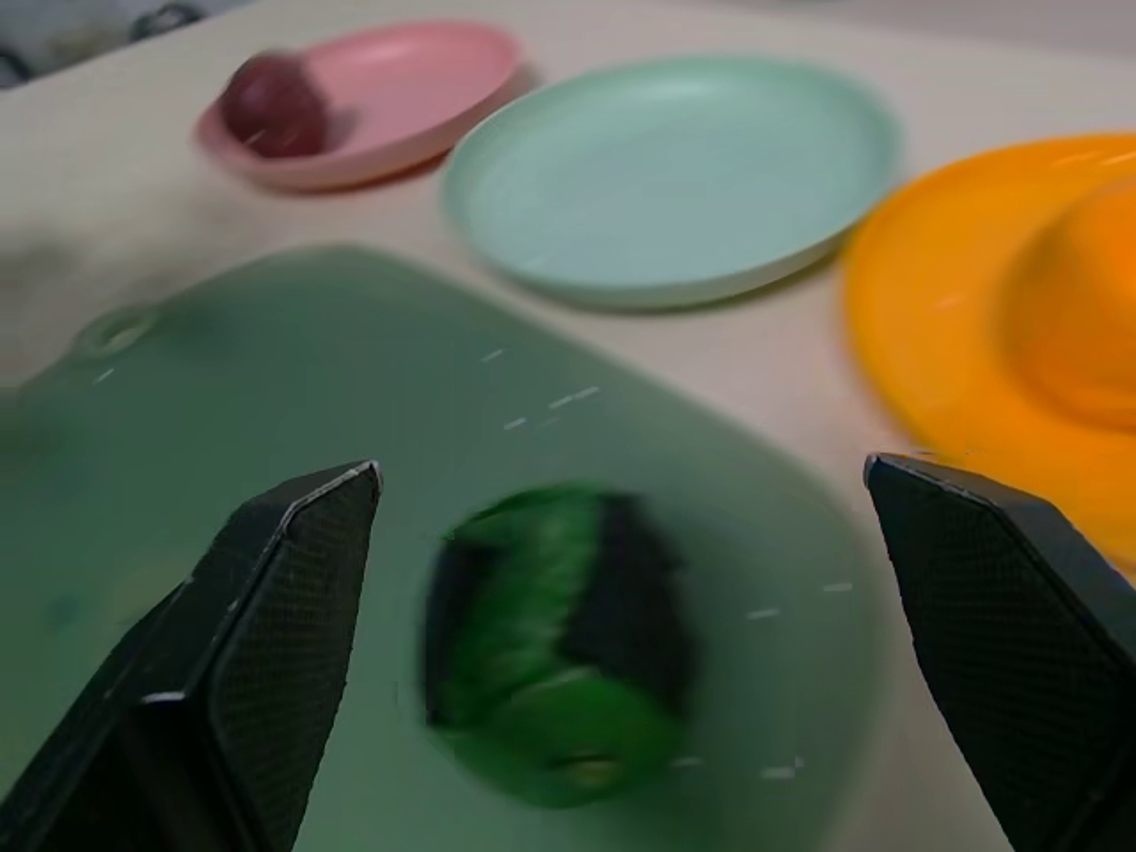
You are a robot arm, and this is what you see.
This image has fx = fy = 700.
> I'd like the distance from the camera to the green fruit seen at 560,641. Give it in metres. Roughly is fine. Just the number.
0.12
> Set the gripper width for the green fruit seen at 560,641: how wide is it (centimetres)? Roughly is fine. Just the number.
5
